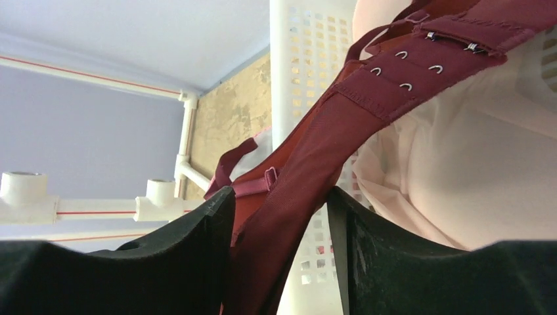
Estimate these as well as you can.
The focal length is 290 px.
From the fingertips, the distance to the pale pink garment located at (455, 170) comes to 12.5 cm.
